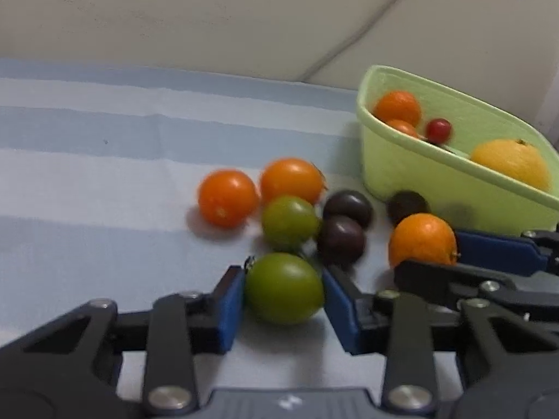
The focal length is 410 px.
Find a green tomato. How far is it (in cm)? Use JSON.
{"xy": [284, 289], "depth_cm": 14.1}
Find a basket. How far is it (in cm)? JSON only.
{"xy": [416, 180], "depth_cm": 23.7}
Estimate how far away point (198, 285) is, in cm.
16.8
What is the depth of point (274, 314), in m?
0.144
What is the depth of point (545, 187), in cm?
23.9
